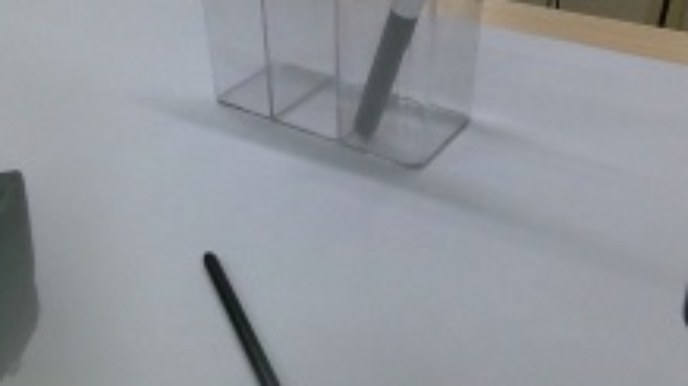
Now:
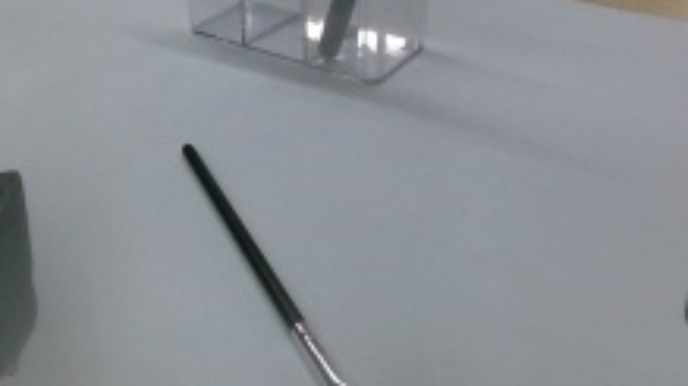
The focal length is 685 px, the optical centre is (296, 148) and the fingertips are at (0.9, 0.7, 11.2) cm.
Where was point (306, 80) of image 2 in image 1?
[340, 162]
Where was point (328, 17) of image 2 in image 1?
[364, 94]
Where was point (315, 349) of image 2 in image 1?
out of view
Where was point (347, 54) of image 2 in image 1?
[385, 132]
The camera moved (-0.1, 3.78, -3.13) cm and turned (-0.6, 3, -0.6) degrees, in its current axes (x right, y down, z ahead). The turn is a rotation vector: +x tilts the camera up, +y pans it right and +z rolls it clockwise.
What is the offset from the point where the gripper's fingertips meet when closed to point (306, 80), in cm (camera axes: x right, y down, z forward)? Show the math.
Match in image 1: (340, 162)
Lens distortion: small
Corrected for the turn = (340, 162) rotated by (0.6, -3, 0.6) degrees = (304, 155)
Parallax in y = 155 - 80 = 75 px
Pixels from centre = 155 - 148 = 7 px
Depth = (focal length * move down - pixels from centre * move ahead) / parallax = (685 * 3.78 - 7 * (-3.13)) / 75 = (2589.3 - (-21.91)) / 75 = 2611.21 / 75 = 34.8 cm
Right of the camera = (x - centre x) * depth / focal length = (306 - 296) * 34.8 / 685 = 0.5 cm
Down from the camera = (y - centre y) * depth / focal length = (80 - 148) * 34.8 / 685 = -3.5 cm
Offset = (right, down, depth) - fingertips = (0.5, -3.5, 34.8) - (0.9, 0.7, 11.2) = (-0.4, -4.2, 23.6) cm
Between the fingers? no
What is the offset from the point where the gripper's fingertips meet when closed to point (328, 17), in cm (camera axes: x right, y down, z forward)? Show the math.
Match in image 1: (364, 94)
Lens distortion: small
Corrected for the turn = (364, 94) rotated by (0.6, -3, 0.6) degrees = (329, 88)
Parallax in y = 88 - 17 = 71 px
Pixels from centre = 88 - 148 = -60 px
Depth = (focal length * move down - pixels from centre * move ahead) / parallax = (685 * 3.78 - (-60) * (-3.13)) / 71 = (2589.3 - 187.8) / 71 = 2401.5 / 71 = 33.8 cm
Right of the camera = (x - centre x) * depth / focal length = (328 - 296) * 33.8 / 685 = 1.6 cm
Down from the camera = (y - centre y) * depth / focal length = (17 - 148) * 33.8 / 685 = -6.5 cm
Offset = (right, down, depth) - fingertips = (1.6, -6.5, 33.8) - (0.9, 0.7, 11.2) = (0.7, -7.2, 22.6) cm
Between the fingers? no
